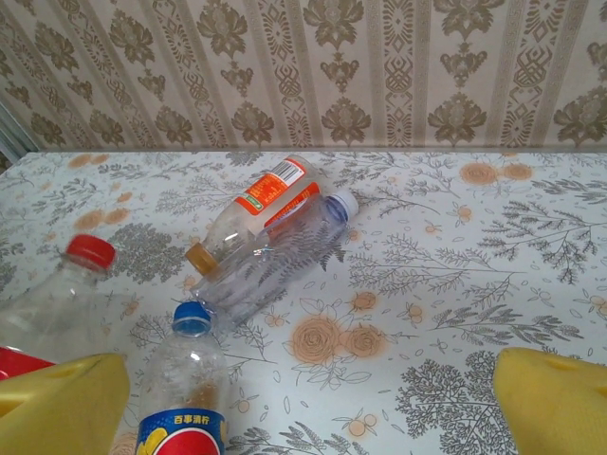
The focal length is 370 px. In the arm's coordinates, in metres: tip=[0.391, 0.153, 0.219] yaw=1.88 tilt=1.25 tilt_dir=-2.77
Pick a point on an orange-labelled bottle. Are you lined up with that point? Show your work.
Orange-labelled bottle: at (270, 194)
Where the gripper would land, going straight down: below the image
Error right in the image ≈ -0.061 m
Error up in the image ≈ 0.250 m
Image right, in the arm's axes = (cos(yaw), sin(yaw)) = (cos(1.88), sin(1.88)) = (-0.304, 0.953)
Image up, in the arm's axes = (-sin(yaw), cos(yaw)) = (-0.953, -0.304)
Move = error right · image right + error up · image up = -0.061 · (-0.304, 0.953) + 0.250 · (-0.953, -0.304) = (-0.220, -0.134) m
Goal = tip + move = (0.391, 0.153) + (-0.220, -0.134) = (0.171, 0.019) m
Distance to move = √((-0.220)² + (-0.134)²) = 0.258 m
Lined up (within 0.02 m)? 0.258 ≥ 0.02, so no
